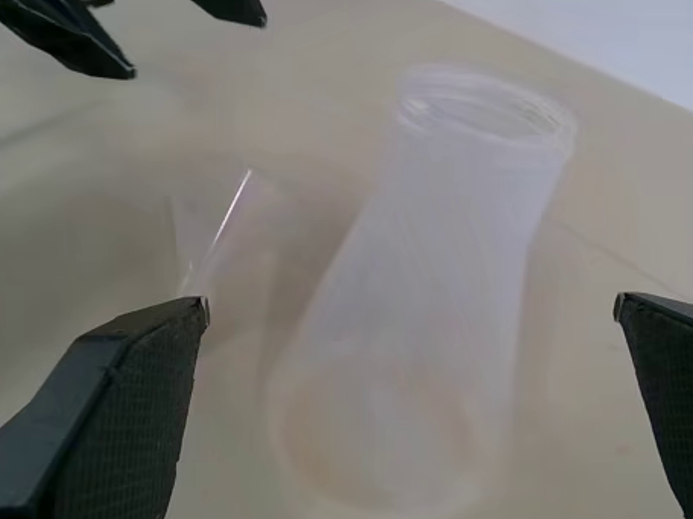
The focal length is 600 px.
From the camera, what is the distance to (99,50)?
21.4 cm

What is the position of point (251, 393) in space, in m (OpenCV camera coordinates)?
(-0.035, 0.051, 0.227)

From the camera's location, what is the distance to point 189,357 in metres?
0.096

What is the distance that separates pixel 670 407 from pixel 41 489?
0.078 meters

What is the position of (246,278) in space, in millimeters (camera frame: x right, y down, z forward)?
(-43, 8, 268)

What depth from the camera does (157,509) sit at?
0.264ft

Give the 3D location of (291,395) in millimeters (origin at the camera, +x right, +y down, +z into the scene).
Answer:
(-21, 52, 228)

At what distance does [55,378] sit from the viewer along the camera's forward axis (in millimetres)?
69

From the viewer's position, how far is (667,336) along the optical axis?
8.1 centimetres

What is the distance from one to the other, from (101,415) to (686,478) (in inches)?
2.89

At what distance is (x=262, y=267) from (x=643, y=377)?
20.1 centimetres

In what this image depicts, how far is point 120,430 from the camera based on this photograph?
0.227 ft

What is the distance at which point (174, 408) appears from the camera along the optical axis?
8.8 cm

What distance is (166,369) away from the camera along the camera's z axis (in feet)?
0.280

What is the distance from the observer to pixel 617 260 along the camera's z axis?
1.076 feet
